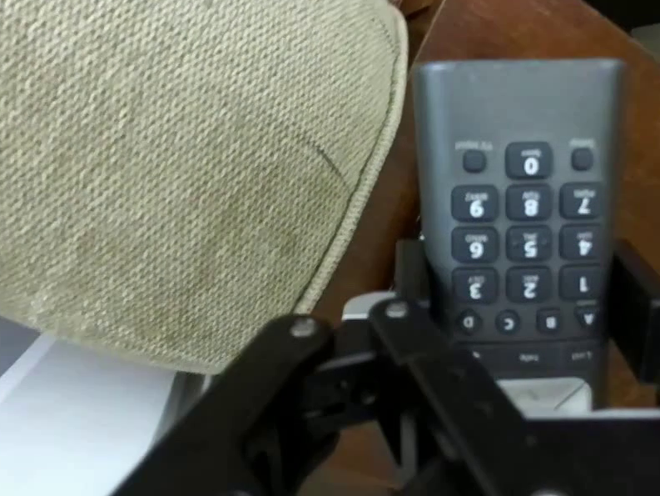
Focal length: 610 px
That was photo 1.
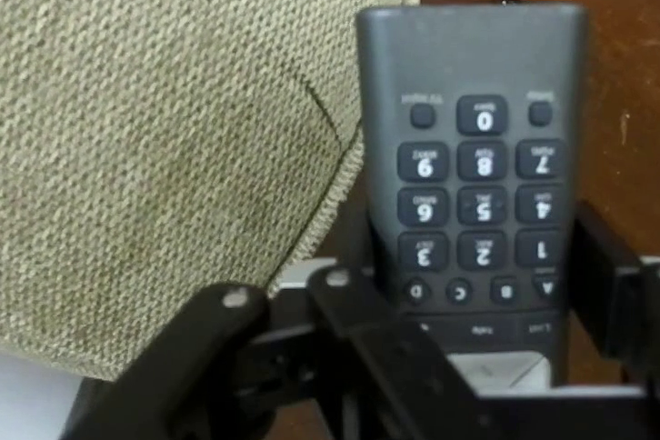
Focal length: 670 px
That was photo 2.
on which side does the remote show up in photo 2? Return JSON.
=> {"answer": "right"}
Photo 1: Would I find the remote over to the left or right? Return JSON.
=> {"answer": "right"}
